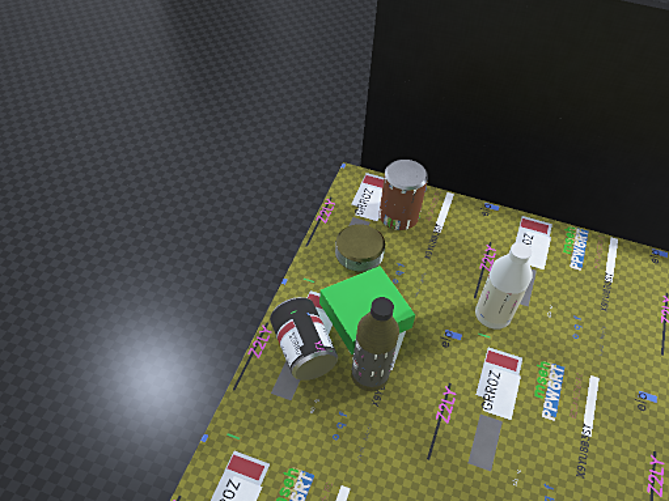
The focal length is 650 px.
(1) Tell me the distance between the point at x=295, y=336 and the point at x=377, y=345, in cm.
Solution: approximately 14.0 centimetres
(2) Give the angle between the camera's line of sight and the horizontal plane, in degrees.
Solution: approximately 50 degrees
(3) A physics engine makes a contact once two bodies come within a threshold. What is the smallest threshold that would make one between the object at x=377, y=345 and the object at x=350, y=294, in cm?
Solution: approximately 1.4 centimetres
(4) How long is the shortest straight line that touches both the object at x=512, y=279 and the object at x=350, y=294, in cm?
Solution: approximately 11.1 centimetres
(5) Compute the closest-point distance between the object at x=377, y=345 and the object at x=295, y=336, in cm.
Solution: approximately 2.2 centimetres
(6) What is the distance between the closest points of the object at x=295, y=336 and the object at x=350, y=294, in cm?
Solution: approximately 2.3 centimetres
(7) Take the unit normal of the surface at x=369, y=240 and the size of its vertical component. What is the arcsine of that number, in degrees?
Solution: approximately 90 degrees
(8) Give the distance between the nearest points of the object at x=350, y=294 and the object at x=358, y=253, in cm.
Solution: approximately 2.1 centimetres
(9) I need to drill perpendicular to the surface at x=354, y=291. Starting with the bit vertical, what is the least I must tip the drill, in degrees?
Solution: approximately 0 degrees
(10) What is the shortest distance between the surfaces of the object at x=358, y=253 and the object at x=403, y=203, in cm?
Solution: approximately 3.9 centimetres
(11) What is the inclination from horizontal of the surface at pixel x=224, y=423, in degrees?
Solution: approximately 0 degrees
